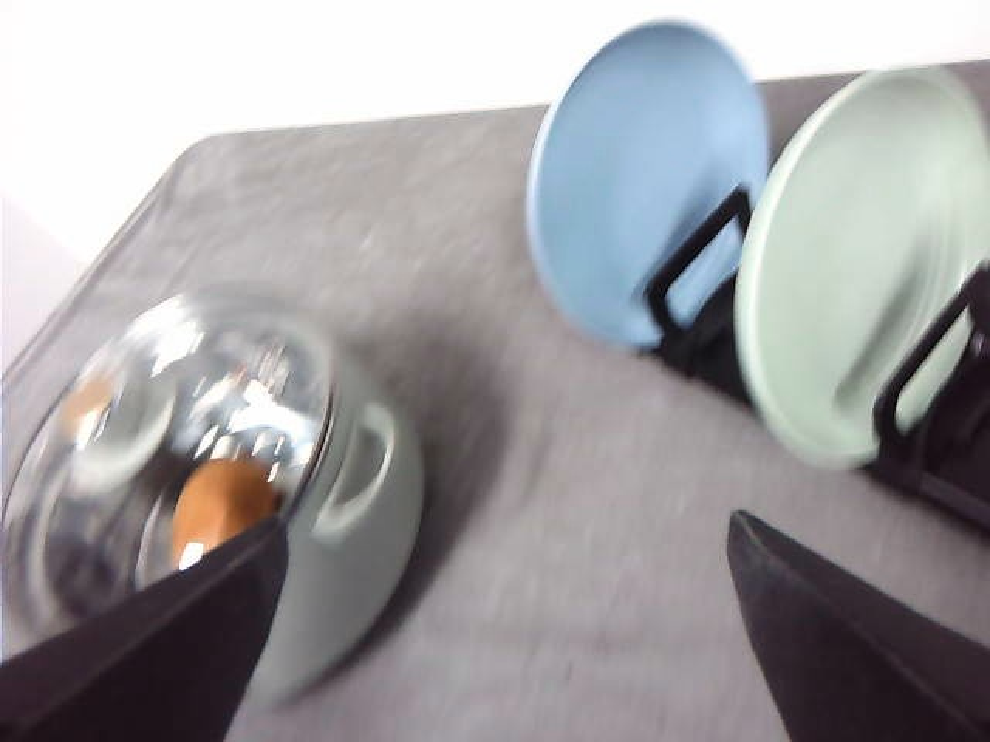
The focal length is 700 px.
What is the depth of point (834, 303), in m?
0.389
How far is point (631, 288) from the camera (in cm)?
48.8
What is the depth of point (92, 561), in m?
0.478
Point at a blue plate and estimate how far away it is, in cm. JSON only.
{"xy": [655, 132], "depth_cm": 46.1}
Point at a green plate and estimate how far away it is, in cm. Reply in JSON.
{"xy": [871, 224], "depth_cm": 38.7}
